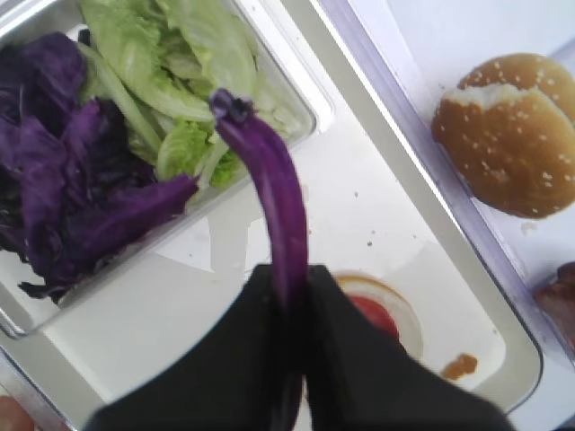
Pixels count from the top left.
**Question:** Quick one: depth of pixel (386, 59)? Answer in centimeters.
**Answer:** about 27.0 centimeters

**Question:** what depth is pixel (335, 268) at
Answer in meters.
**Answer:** about 0.284 meters

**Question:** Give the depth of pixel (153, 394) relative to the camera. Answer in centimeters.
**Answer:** about 6.1 centimeters

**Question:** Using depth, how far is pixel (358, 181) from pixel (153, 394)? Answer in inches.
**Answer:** about 9.1 inches

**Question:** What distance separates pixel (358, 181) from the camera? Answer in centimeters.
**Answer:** about 28.0 centimeters

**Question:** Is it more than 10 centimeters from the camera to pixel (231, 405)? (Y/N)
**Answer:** N

